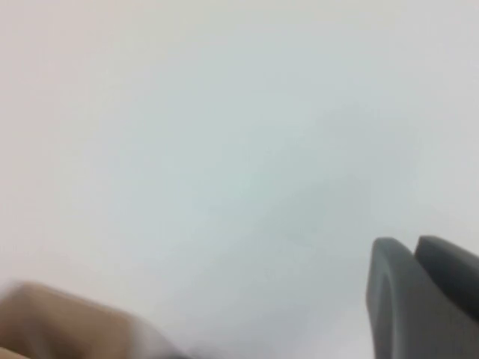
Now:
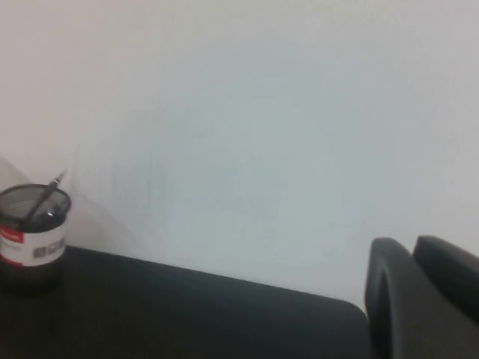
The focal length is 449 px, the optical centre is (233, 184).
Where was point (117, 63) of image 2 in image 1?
[233, 217]
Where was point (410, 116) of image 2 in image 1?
out of view
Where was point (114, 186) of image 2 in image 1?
[240, 346]
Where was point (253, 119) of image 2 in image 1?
hidden
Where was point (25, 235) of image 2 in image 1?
out of view
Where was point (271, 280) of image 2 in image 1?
out of view
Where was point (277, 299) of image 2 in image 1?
out of view
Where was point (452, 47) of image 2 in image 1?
out of view
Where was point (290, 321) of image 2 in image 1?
out of view
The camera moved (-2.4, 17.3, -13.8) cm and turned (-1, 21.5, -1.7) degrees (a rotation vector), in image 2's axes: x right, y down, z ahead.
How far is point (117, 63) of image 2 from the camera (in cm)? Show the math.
Match in image 1: (233, 217)
Lens distortion: small
Without the rotation = (233, 217) rotated by (1, -21.5, 1.7) degrees = (55, 209)
Parallax in y = 209 - 63 = 146 px
Pixels from centre = 209 - 184 = 25 px
Depth = (focal length · move down - pixels from centre · move ahead) / parallax = (449 · 17.3 - 25 · (-13.8)) / 146 = (7767.7 - (-345)) / 146 = 8112.7 / 146 = 55.6 cm
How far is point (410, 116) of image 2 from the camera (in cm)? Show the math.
Match in image 1: out of view, so can't triangulate
Depth by eye ≈ 56.6 cm
